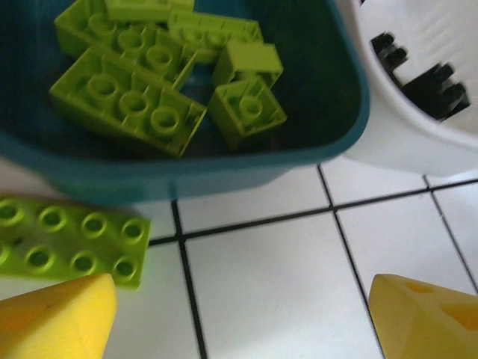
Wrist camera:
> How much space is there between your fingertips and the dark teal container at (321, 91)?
0.115 m
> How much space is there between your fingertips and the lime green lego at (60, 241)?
0.079 m
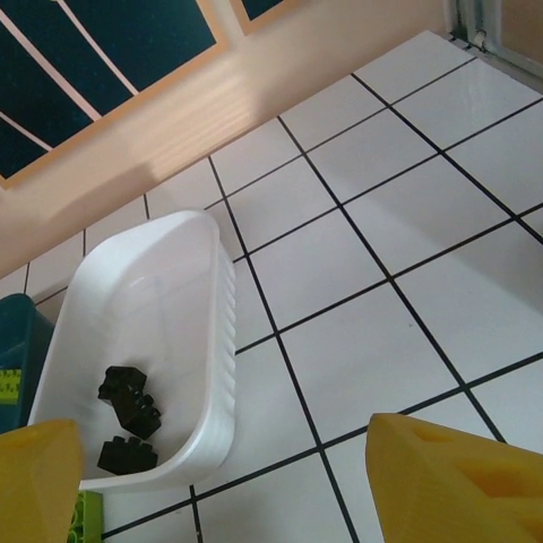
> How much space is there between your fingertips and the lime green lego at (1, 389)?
0.436 m
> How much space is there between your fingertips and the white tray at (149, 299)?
0.378 m
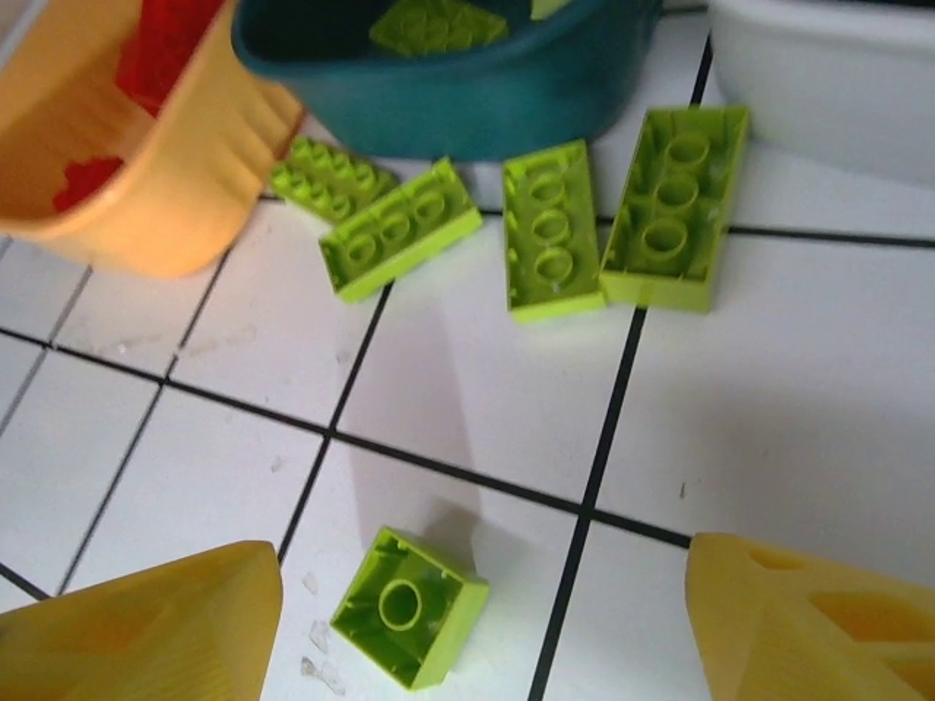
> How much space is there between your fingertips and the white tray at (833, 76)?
0.148 m
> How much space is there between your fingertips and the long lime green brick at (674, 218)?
0.127 m
